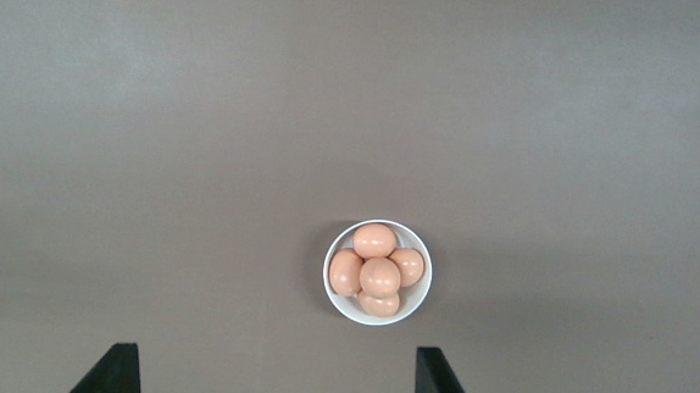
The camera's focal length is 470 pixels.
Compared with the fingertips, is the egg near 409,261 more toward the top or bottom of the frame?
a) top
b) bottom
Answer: a
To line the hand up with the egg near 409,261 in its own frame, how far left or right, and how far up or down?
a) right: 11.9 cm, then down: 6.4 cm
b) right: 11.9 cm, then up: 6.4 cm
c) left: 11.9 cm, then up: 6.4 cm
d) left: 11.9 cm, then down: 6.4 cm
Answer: a
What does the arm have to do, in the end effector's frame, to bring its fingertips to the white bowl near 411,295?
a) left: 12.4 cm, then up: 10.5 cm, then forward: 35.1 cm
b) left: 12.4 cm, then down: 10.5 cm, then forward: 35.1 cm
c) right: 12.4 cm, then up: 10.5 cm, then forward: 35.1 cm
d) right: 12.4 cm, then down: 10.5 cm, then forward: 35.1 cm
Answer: d
